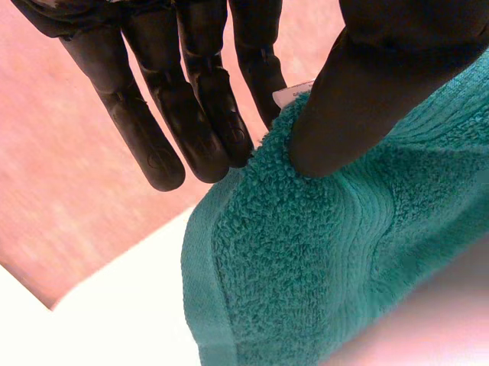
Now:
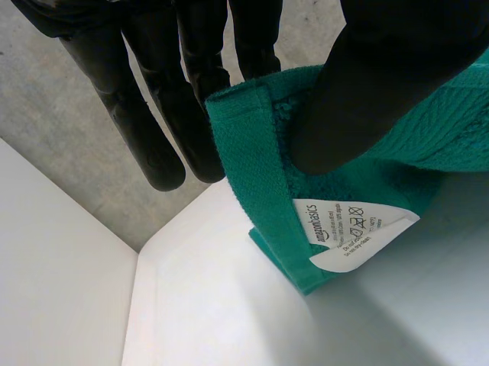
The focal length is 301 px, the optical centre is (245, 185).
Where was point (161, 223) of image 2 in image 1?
[84, 277]
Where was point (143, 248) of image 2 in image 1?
[58, 306]
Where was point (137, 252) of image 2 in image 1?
[50, 310]
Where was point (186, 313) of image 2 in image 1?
out of view
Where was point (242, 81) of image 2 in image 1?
hidden
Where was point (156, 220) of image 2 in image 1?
[79, 275]
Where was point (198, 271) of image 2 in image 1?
[114, 345]
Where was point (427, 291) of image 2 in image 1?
out of view
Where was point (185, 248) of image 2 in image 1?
[105, 314]
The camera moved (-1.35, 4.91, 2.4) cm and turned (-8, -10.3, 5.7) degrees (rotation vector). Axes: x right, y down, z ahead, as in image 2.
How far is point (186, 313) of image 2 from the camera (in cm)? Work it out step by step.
In image 1: out of view, so can't triangulate
Estimated depth ≈ 40.2 cm
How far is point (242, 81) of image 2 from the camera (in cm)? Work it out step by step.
In image 1: hidden, so can't triangulate
Estimated depth ≈ 68.9 cm
